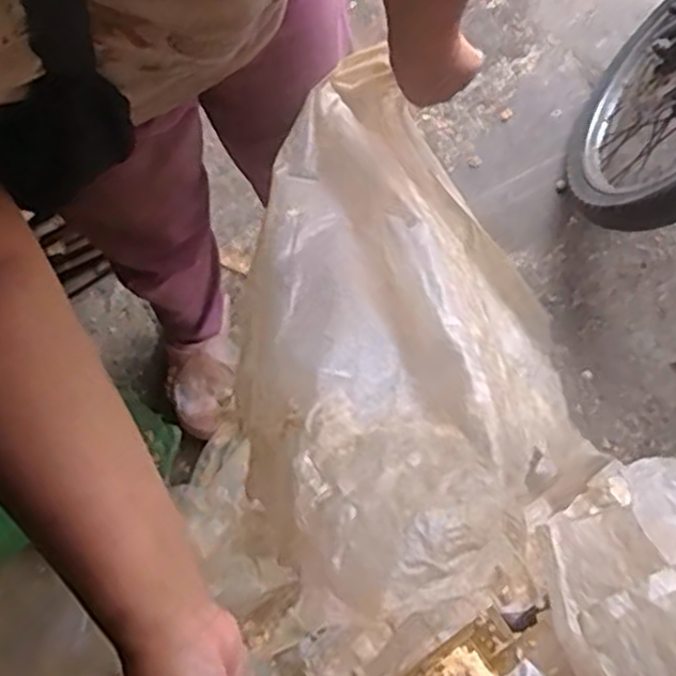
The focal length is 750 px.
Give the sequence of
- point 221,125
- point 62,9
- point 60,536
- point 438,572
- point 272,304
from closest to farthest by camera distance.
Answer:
point 62,9, point 60,536, point 438,572, point 272,304, point 221,125

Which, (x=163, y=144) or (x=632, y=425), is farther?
(x=632, y=425)

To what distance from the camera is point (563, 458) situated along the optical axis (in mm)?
556

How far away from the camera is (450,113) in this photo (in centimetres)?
141.5

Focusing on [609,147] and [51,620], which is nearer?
[51,620]

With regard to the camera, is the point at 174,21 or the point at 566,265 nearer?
the point at 174,21

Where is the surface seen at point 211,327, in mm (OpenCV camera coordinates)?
(-197, -18, 1191)

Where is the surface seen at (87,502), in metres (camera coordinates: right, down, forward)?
(-0.125, 0.081, 0.393)

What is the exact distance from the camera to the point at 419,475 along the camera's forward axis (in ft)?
1.59

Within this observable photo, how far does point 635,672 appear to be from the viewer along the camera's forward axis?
13.25 inches

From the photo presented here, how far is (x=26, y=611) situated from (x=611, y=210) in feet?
3.42

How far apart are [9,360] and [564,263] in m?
1.09

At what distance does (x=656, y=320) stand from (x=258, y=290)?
941 mm

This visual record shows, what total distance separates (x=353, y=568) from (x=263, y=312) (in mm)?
233

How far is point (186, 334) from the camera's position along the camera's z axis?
3.920ft

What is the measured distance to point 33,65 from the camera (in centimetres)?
33.1

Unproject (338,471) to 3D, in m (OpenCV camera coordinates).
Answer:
(0.001, 0.084, 0.489)

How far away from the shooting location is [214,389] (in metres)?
1.22

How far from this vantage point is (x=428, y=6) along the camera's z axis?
49.7cm

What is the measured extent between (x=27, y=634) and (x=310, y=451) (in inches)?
31.38

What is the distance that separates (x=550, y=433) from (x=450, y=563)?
159 millimetres

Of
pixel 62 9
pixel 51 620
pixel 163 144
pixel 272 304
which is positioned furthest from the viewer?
pixel 51 620

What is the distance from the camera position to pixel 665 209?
3.452 ft
